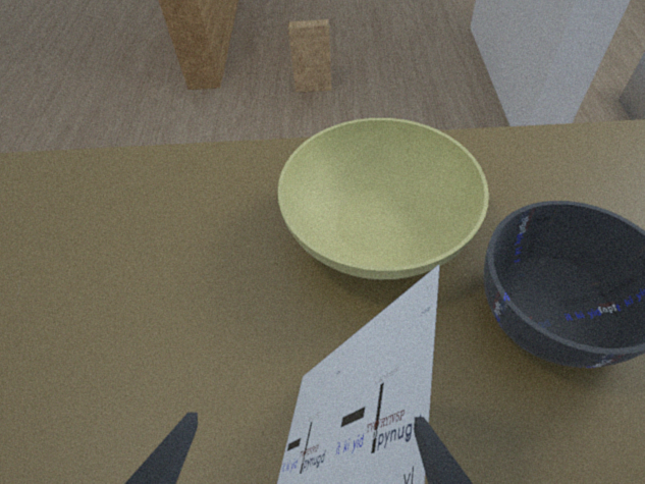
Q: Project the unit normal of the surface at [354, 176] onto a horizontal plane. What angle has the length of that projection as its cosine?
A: 58°
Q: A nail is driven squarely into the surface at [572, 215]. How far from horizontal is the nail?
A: 5°
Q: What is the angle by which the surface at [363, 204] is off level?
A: 0°
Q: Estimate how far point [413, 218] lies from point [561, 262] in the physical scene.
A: 5 inches
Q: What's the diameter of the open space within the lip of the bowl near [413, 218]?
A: 7 inches
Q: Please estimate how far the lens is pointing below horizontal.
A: 53°
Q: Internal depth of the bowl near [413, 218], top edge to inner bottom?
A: 2 inches
